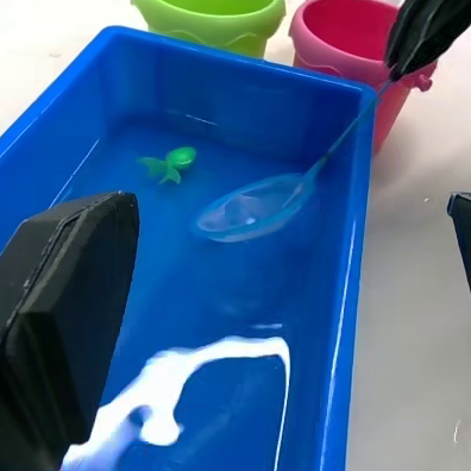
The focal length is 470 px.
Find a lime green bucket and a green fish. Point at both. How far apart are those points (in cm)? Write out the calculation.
Lime green bucket: at (208, 0), depth ≈ 39.1 cm
Green fish: at (180, 159), depth ≈ 32.5 cm
Offset across the image ≈ 14.4 cm
Depth offset = 39.1 − 32.5 = 6.6 cm
Straight-line distance = √(offset across the image² + depth offset²) = √(14.4² + 6.6²) = 15.8 cm
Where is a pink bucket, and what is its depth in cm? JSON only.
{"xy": [338, 30], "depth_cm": 37.4}
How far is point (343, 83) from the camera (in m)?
0.296
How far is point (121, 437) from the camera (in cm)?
21.0
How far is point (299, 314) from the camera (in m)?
0.263
